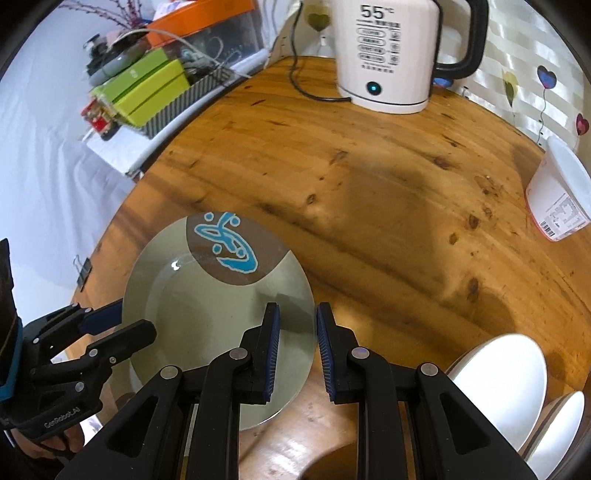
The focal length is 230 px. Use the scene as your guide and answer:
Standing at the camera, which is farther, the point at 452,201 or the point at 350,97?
the point at 350,97

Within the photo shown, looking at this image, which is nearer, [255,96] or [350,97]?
[350,97]

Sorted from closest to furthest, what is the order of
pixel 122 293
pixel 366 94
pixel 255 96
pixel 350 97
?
1. pixel 122 293
2. pixel 366 94
3. pixel 350 97
4. pixel 255 96

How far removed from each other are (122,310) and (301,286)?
0.144 metres

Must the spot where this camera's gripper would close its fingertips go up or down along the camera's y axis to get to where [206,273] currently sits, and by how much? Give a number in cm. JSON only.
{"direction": "up", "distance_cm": 2.1}

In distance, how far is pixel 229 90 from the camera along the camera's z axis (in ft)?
1.301

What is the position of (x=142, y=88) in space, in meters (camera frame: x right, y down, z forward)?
(-0.292, -0.311, 0.274)

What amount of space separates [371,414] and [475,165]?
29.1cm

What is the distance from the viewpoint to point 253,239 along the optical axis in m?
0.142

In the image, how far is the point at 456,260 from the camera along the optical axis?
16.6 cm

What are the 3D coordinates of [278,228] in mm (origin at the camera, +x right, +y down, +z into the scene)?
(-15, -20, 207)

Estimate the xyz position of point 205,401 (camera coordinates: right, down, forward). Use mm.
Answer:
(-27, 45, 52)

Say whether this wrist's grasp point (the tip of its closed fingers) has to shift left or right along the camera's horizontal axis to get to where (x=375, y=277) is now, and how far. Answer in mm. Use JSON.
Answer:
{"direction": "right", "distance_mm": 64}

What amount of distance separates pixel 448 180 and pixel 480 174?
5.8cm

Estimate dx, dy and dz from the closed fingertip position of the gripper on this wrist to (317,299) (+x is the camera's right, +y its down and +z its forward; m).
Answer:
(0.017, 0.002, 0.048)

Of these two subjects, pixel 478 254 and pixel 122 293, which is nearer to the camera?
pixel 478 254

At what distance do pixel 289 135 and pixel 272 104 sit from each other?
3.63 inches

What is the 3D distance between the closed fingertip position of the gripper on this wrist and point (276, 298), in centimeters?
1.5

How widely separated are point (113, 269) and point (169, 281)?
17.1 cm

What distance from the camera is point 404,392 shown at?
62 millimetres

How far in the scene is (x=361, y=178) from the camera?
0.213m

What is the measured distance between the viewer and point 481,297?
149 mm

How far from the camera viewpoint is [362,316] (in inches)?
6.54

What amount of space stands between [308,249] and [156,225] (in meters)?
0.190

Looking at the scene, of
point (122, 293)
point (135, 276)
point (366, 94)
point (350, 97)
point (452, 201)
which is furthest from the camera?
point (350, 97)

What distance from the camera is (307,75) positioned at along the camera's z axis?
32.0cm

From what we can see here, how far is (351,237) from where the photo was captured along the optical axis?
19.2 cm
